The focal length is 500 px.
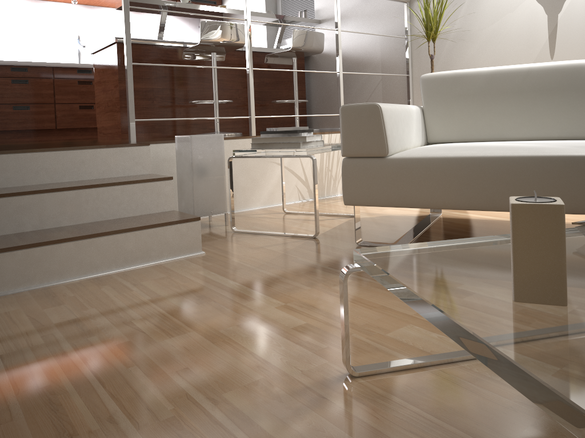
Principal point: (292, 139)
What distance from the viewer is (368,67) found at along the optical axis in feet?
14.4

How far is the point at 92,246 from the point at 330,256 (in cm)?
87

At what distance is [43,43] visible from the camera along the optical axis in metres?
5.65

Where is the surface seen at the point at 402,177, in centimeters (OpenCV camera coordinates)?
(40, 14, 181)

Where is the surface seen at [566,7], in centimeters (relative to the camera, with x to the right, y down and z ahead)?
(167, -81, 305)

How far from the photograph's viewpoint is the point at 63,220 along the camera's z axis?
6.38ft

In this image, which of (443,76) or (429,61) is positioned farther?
(429,61)

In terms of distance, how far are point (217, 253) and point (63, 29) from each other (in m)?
4.74

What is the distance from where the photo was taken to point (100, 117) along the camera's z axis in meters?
4.26

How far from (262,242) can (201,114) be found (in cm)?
229

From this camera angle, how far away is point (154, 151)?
2.69m

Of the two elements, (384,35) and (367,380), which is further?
(384,35)

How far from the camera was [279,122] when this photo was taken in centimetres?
477

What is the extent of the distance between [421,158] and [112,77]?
2922mm

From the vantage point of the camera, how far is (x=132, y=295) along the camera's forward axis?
1545mm

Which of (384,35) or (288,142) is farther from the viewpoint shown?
(384,35)

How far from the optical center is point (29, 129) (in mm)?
4991

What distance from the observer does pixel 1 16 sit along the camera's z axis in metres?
5.40

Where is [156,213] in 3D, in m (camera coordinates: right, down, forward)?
(-0.58, 0.32, 2.16)

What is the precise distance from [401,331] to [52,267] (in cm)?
118

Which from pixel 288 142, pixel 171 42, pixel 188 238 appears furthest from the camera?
pixel 171 42

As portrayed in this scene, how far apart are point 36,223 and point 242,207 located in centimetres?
132

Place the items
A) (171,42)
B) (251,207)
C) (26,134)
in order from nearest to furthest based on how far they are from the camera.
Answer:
(251,207) → (171,42) → (26,134)
